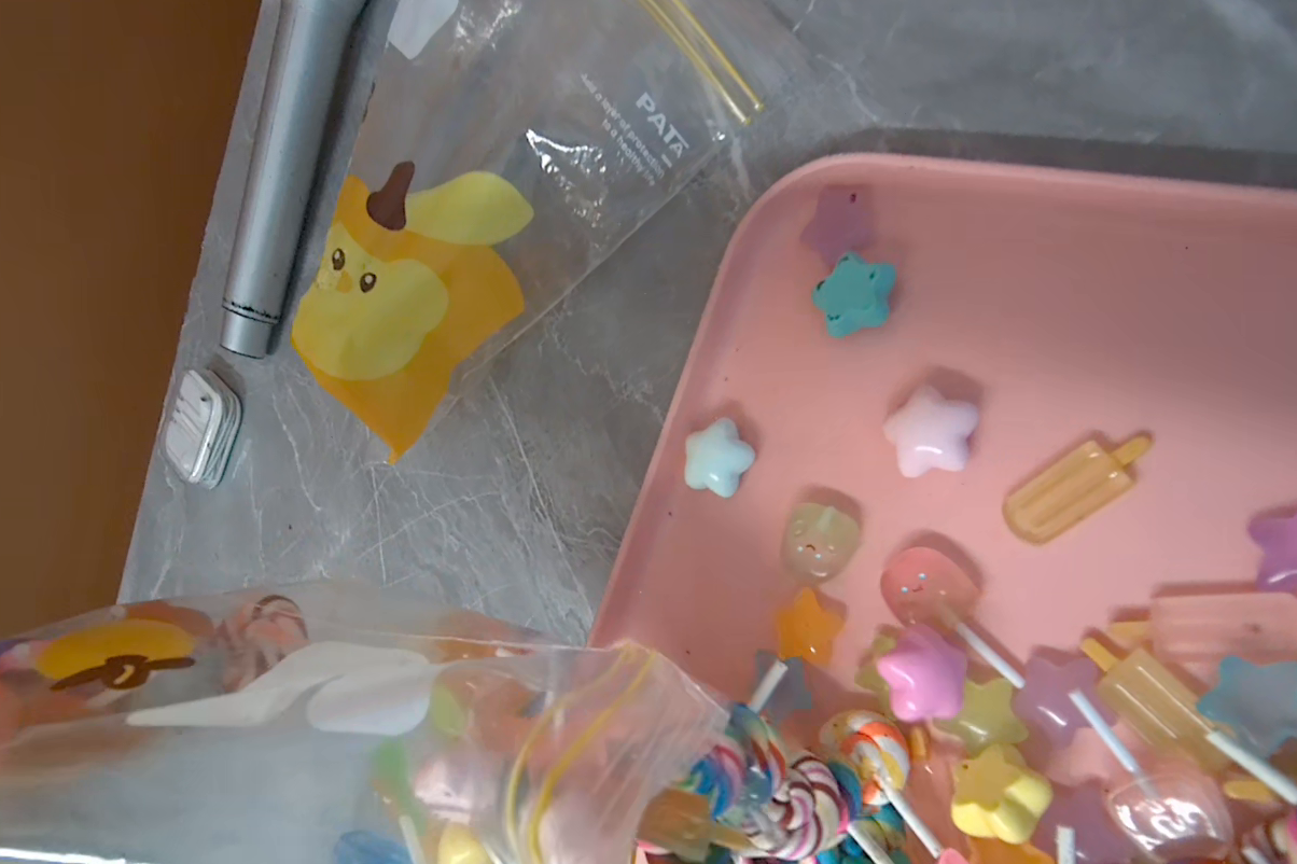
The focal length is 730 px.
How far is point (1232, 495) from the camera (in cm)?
17.1
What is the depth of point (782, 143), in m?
0.25
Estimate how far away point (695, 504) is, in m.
0.25
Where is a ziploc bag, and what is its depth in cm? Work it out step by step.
Location: (583, 53)
Endpoints: (387, 34), (603, 259)
Apparent span = sqrt((603 - 387)^2 + (259 - 34)^2) = 312 px
True span: about 12.3 cm
Distance = focal length * true span / apparent span = 730 * 12.3 / 312 = 28.8 cm
